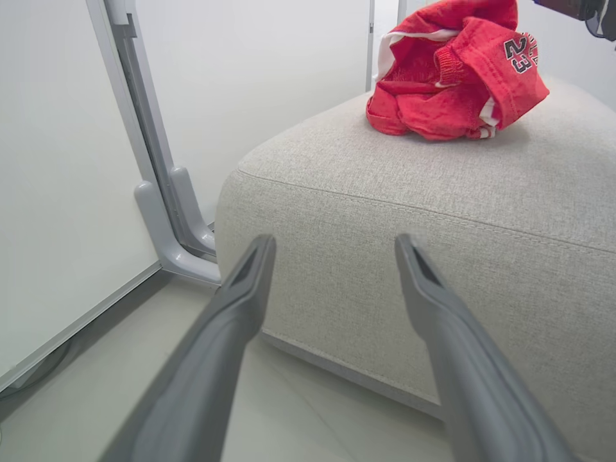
**Not the pixel distance, the real one: how far is the surface at (49,145) from the clothing seen at (453,71)? Answer in cm.**
about 53.3 cm

**If I'm looking through this camera, how far away is the clothing seen at (453,71)? Answer in cm.**
about 29.6 cm

**Is the surface at (145,74) further away from the camera than the surface at (49,145)?**
yes

**Compare the surface at (410,128) with the surface at (200,130): which one is closer to the camera?**
the surface at (410,128)

**At what distance from the camera does the surface at (386,333) appear? Answer in cm.**
about 33.1 cm

**Give the depth of the surface at (94,34) relative to the camera. Answer in cm.**
about 46.6 cm

**What is the distance between the camera and the surface at (168,86)? Answer in cm.**
about 59.5 cm

